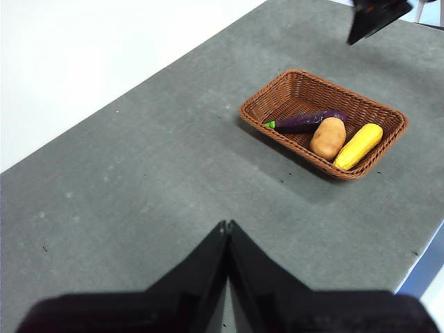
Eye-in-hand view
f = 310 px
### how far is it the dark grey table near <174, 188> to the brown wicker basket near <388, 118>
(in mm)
about 442 millimeters

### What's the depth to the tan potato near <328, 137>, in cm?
about 57.8 centimeters

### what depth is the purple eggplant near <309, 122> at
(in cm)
about 63.6 centimeters

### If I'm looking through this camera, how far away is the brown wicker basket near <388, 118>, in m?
about 0.605 meters

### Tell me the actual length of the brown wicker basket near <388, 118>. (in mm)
about 285 millimeters

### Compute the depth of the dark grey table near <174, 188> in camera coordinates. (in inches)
about 25.6 inches

